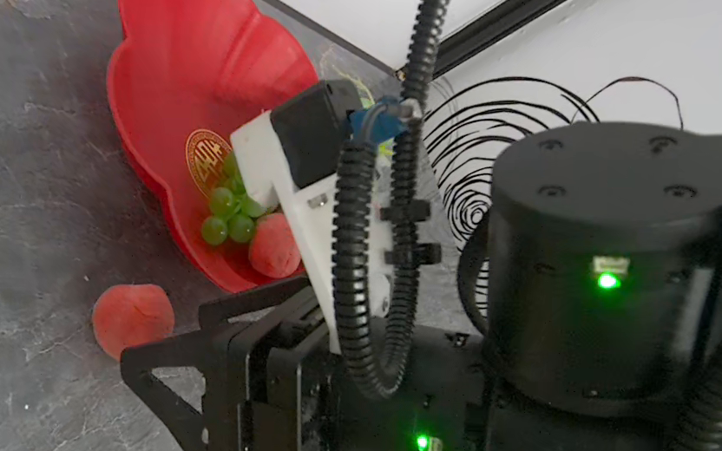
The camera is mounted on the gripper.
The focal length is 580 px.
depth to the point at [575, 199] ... 6.3 in
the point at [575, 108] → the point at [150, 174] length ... 25.1 in
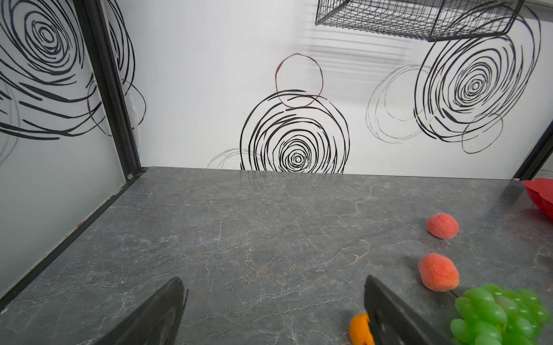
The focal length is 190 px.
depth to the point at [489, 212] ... 17.2 in
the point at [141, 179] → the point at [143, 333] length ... 17.2 in
